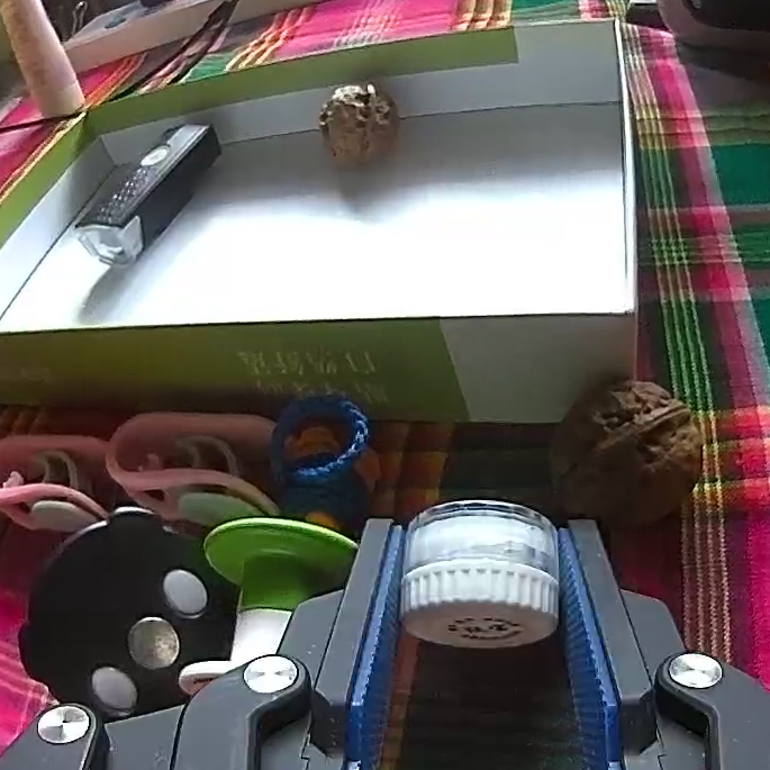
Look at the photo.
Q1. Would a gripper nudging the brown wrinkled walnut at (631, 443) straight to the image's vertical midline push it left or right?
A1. left

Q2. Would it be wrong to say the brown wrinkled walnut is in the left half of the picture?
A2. yes

